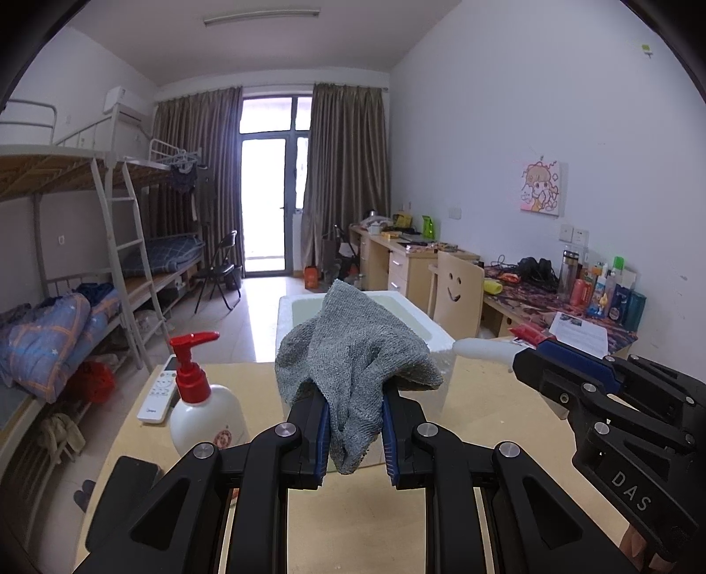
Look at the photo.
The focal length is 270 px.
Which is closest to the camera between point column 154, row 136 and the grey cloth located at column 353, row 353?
the grey cloth located at column 353, row 353
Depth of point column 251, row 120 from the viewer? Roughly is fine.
2.9 m
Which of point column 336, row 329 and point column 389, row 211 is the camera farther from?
point column 389, row 211
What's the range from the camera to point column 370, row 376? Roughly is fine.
0.1 m
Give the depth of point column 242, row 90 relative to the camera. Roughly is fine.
2.5 m
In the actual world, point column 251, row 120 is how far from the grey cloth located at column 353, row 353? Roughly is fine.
4.0 m
